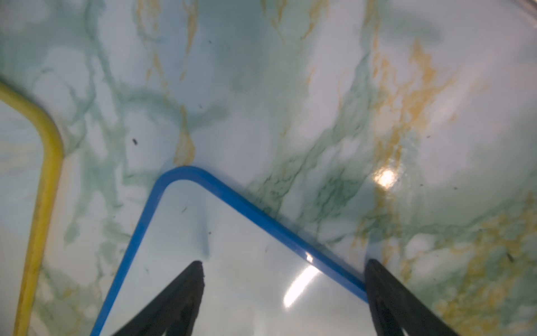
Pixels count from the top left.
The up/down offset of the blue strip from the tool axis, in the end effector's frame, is 1.7 inches up.
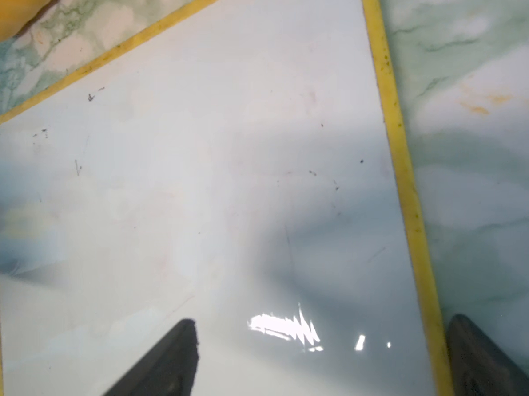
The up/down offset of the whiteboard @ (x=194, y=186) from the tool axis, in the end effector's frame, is 0.6 inches up.
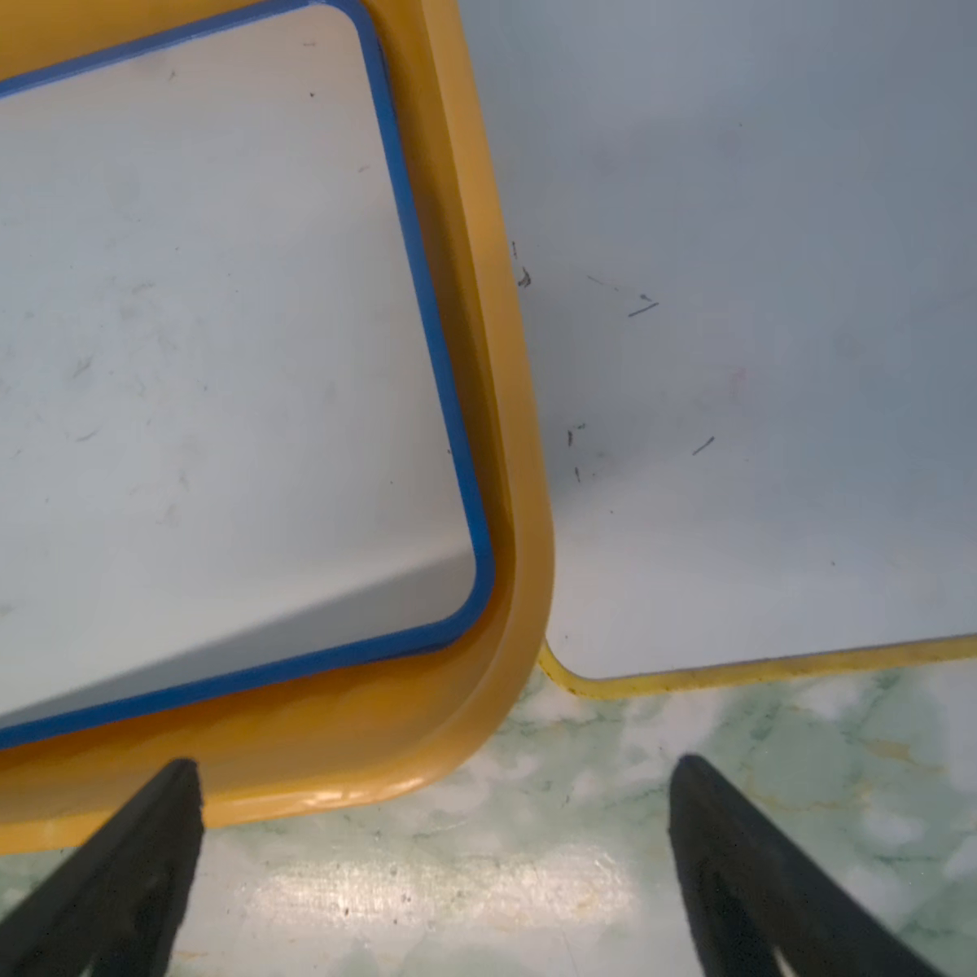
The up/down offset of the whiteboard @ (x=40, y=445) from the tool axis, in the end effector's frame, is 0.5 inches up.
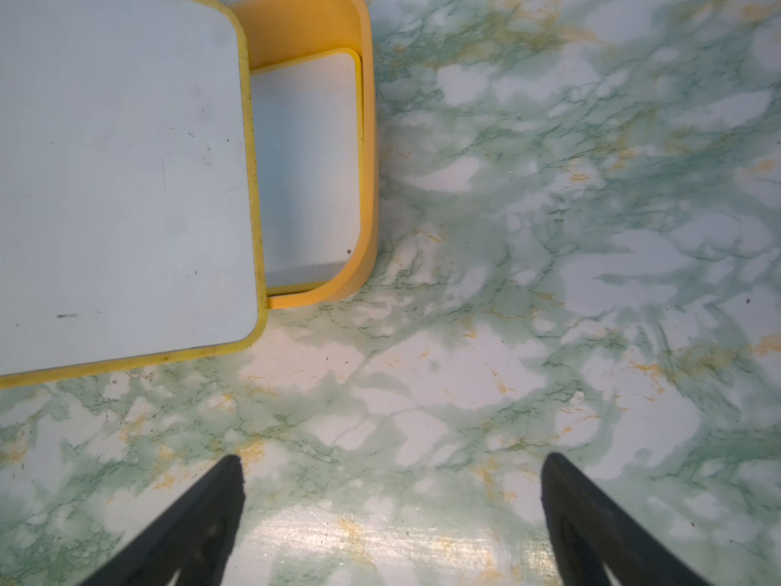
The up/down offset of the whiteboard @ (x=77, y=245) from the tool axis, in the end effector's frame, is 1.1 inches up.
